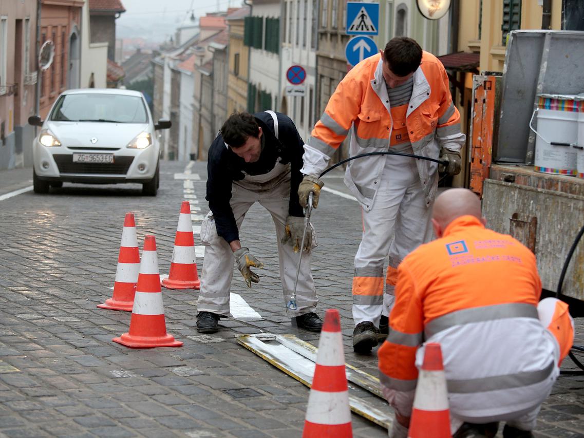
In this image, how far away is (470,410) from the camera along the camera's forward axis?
7.72 metres

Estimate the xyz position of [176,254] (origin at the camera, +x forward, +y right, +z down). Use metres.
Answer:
(16.97, -0.88, 0.28)

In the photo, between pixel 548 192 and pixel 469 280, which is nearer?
pixel 469 280

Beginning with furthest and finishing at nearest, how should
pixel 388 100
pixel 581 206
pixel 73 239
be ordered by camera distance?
pixel 73 239 → pixel 388 100 → pixel 581 206

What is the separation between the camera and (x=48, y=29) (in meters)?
78.5

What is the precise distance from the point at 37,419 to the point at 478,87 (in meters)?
3.39

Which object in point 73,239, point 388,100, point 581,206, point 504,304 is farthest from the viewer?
point 73,239

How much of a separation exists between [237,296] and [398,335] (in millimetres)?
8350

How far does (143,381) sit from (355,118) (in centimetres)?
216

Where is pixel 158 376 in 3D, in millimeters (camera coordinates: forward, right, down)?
(11296, -681, 807)

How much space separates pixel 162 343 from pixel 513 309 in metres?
5.28

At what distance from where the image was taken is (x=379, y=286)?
1248 centimetres

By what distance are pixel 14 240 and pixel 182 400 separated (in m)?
11.3

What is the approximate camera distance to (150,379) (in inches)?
440

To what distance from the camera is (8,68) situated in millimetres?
61516

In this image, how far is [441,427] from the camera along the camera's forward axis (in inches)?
291

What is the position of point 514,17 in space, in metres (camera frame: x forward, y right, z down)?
(39.04, 3.94, -3.57)

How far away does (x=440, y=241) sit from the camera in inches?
309

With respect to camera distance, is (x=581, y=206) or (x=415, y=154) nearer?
(x=581, y=206)

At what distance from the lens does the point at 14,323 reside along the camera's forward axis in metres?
13.5

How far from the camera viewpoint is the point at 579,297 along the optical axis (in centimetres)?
1010

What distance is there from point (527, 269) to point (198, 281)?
9310 mm

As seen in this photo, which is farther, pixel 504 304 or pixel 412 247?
pixel 412 247
